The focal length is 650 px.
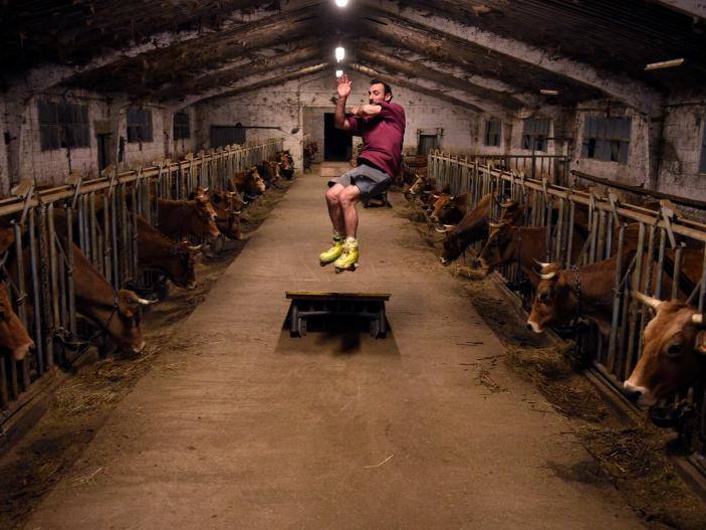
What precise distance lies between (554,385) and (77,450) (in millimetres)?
4127

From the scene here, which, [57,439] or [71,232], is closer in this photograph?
[57,439]

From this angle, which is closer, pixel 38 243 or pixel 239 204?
pixel 38 243

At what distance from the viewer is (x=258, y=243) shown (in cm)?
1253

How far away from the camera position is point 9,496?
4.11 meters

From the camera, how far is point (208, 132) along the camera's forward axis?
106 ft

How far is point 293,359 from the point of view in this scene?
653 cm

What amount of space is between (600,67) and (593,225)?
10.4m

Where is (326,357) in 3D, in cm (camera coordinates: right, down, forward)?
(-27, 94, 663)

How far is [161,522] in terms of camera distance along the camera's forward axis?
373 cm

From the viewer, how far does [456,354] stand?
6.77 metres

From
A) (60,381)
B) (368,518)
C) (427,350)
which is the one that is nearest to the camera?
(368,518)

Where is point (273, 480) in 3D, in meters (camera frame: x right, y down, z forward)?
(-0.51, 1.38, 4.19)

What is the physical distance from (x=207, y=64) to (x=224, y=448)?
66.3 ft

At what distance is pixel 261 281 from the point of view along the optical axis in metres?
9.67

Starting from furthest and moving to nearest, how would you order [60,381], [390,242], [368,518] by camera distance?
[390,242] > [60,381] > [368,518]

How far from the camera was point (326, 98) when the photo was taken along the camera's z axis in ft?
105

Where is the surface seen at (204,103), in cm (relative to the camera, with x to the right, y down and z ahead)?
(-731, -796, 3220)

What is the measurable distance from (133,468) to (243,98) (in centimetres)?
2952

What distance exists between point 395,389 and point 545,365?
1.77m

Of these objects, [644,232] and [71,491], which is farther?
[644,232]

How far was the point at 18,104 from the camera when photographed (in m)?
14.3

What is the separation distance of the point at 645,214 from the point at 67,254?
16.9 ft
